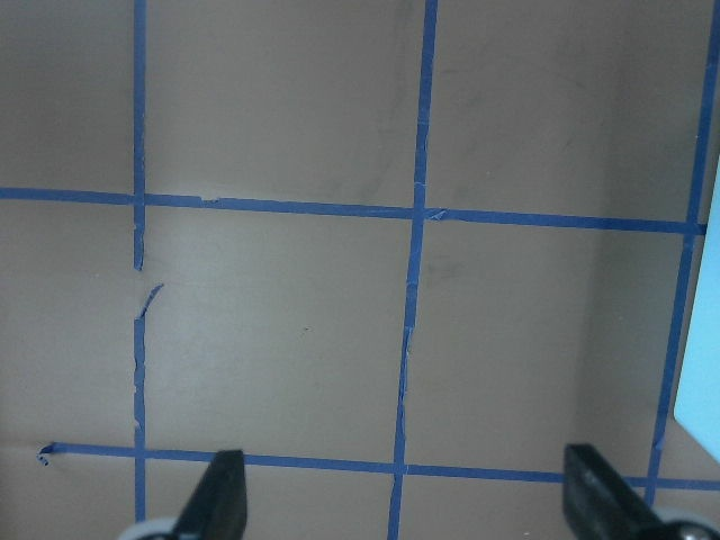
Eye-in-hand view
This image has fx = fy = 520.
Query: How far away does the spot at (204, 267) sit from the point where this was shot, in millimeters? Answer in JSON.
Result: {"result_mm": 470}
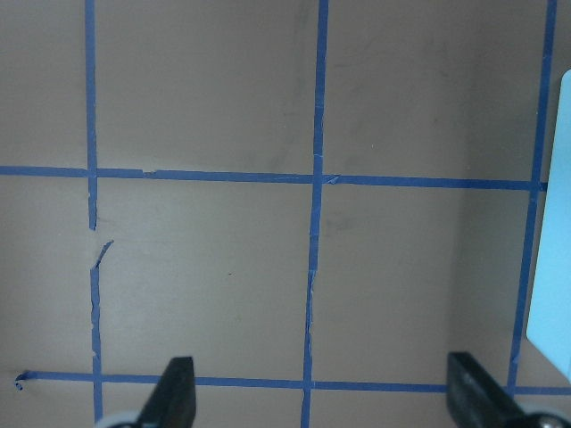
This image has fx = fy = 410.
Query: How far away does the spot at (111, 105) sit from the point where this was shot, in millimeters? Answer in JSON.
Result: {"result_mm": 446}
